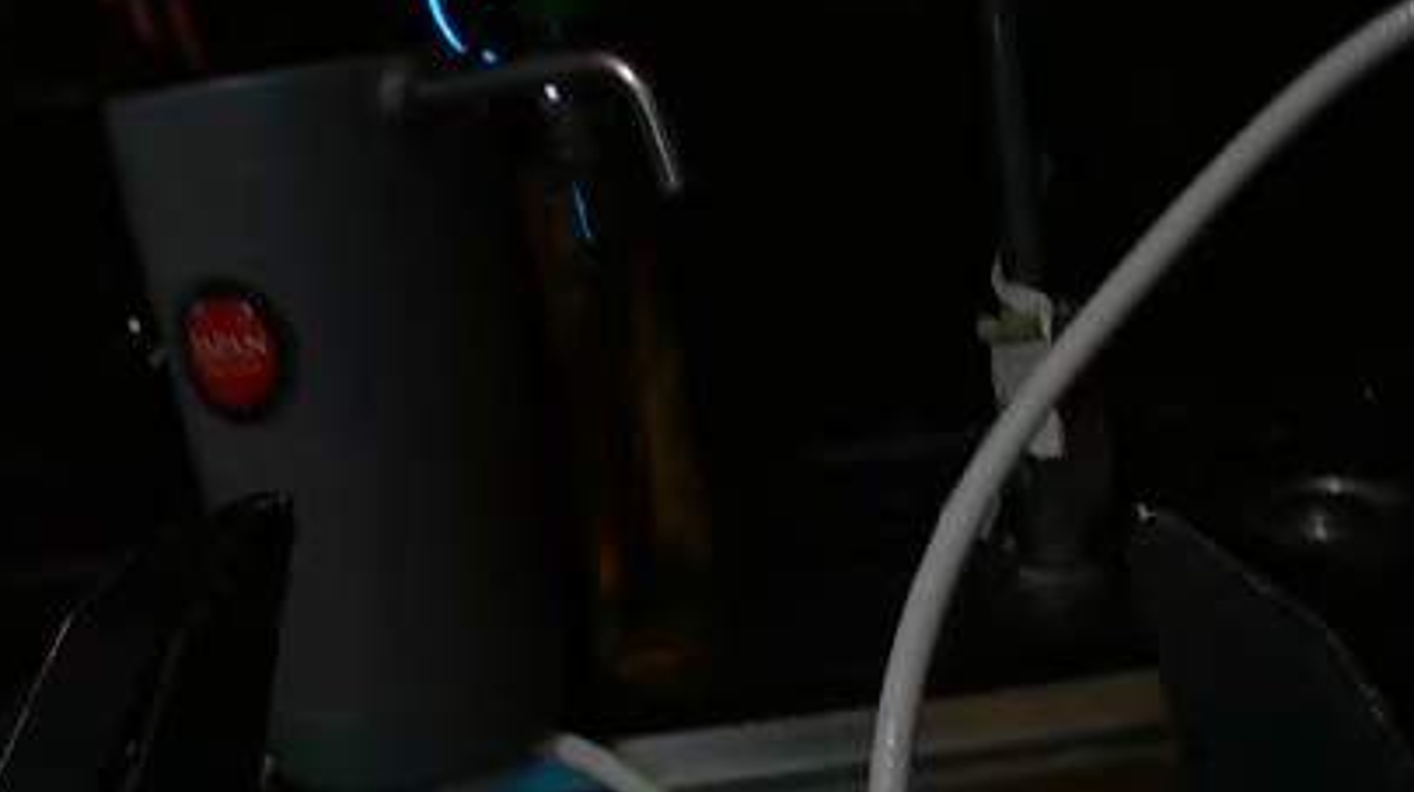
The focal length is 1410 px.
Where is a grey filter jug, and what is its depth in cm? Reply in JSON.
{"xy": [315, 207], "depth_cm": 42.8}
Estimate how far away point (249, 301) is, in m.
0.434
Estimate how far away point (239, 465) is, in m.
0.453
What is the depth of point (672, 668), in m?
0.529
